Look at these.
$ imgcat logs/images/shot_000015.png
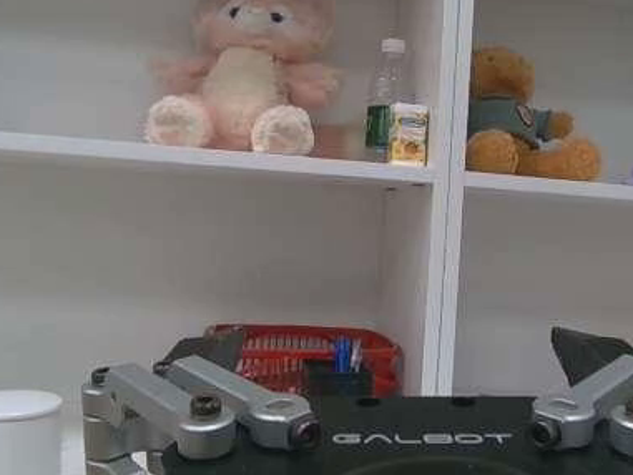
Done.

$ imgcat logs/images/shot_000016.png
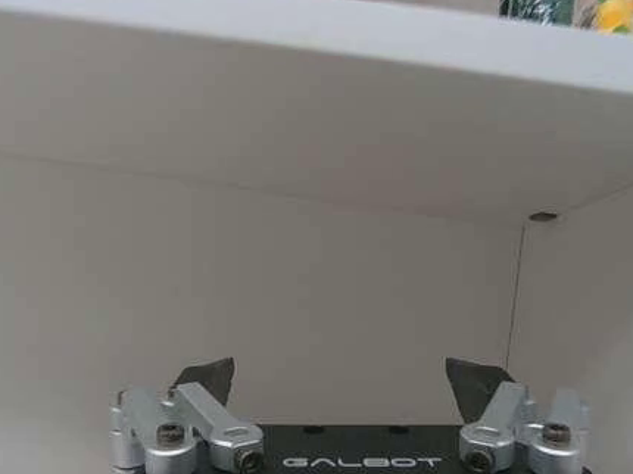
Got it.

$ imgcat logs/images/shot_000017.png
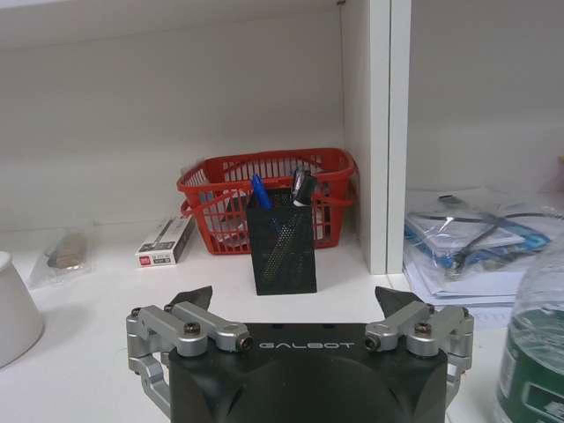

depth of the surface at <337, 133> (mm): 591
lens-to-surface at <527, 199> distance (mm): 544
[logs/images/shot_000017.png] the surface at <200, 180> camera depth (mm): 563
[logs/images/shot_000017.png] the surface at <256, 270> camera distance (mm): 394
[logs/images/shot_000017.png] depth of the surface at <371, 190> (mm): 382
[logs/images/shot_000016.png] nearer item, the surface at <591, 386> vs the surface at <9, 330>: surface at <591, 386>
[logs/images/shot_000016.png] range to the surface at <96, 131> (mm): 300
